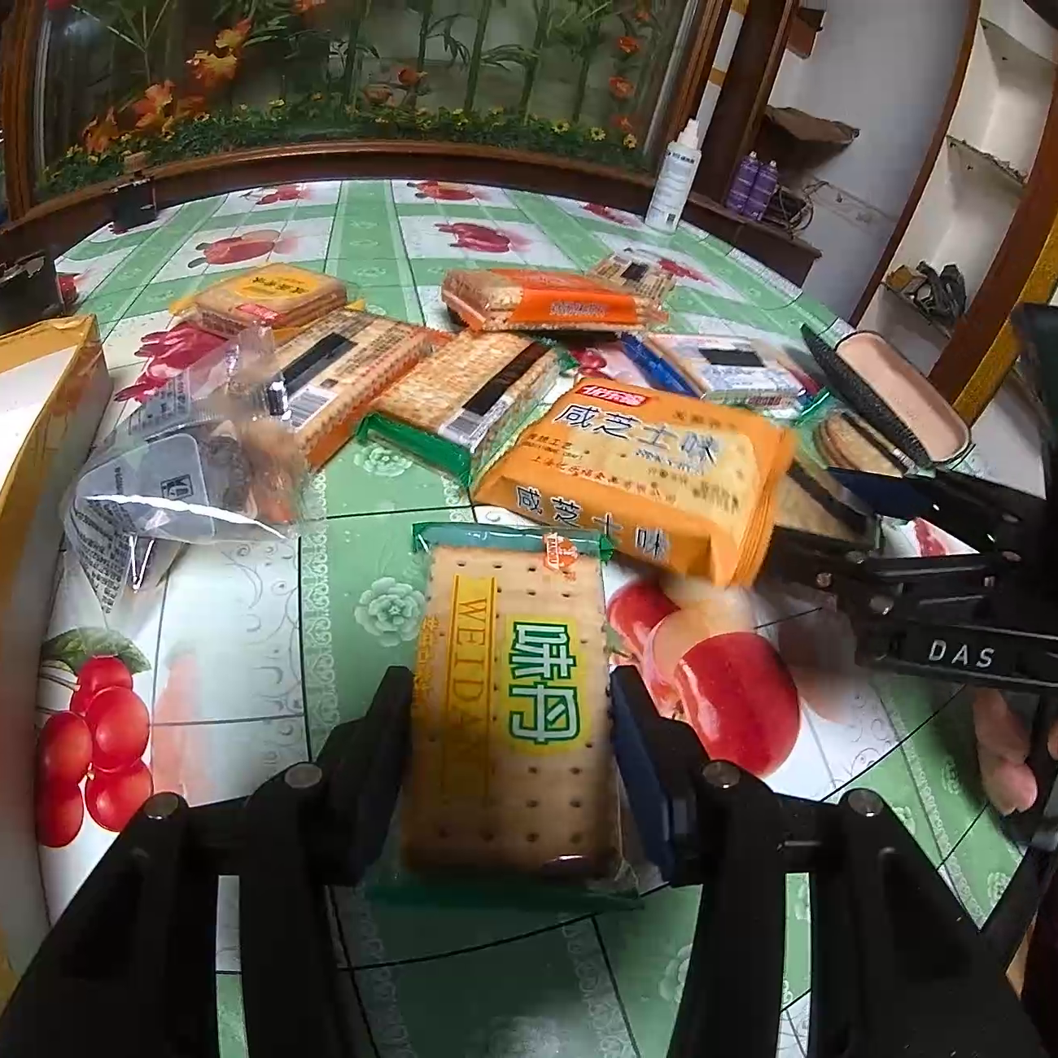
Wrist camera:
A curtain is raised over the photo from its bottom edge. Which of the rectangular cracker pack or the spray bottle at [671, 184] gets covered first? The rectangular cracker pack
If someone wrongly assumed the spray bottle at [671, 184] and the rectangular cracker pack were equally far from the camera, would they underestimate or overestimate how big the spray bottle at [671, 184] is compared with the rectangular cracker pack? Underestimate
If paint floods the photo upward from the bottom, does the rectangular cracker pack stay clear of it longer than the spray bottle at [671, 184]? No
